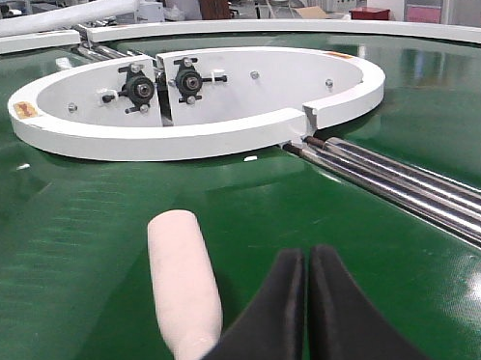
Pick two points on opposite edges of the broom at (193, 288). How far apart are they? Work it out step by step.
Actual span ≈ 3.9 cm
Edge pixels: (154, 297), (216, 284)
Span in pixels = √((216 − 154)² + (297 − 284)²) = 63 px
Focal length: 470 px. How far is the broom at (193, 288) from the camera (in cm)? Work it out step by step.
Depth = focal length × actual span ÷ span in pixels = 470 × 3.9 ÷ 63 = 29.1 cm
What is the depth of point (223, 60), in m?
1.120
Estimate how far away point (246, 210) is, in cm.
49.3
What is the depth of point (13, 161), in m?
0.619
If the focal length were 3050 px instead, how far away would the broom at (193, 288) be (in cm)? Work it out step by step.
Depth = focal length × actual span ÷ span in pixels = 3050 × 3.9 ÷ 63 = 188.8 cm
